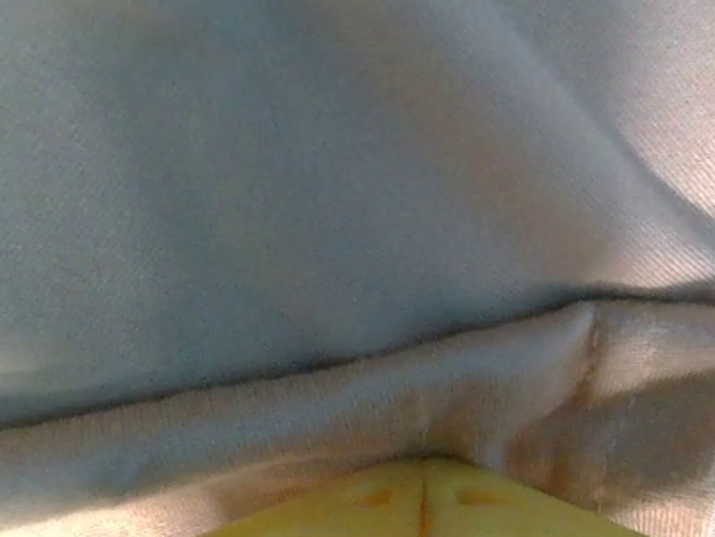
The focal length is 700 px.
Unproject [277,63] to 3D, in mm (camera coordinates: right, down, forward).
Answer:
(-7, -18, 62)

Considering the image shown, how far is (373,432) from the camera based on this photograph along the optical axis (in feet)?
0.27

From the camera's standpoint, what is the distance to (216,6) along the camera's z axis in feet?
0.19

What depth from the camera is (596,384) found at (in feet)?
0.29

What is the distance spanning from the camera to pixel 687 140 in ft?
0.25

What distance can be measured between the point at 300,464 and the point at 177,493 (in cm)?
1.5

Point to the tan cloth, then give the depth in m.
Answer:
(608, 382), 0.087 m

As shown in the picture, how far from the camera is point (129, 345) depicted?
0.07 m

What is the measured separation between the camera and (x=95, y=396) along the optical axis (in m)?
0.08

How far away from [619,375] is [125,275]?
2.35 inches

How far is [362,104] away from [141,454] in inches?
1.78

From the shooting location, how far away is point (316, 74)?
6.3 cm

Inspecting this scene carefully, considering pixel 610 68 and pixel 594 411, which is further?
pixel 594 411

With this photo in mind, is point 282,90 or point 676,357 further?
point 676,357

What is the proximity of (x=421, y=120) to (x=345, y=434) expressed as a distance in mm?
37

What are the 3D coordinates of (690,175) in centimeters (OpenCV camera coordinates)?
(3.9, -1.1, 7.8)

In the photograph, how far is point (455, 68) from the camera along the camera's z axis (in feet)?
0.21
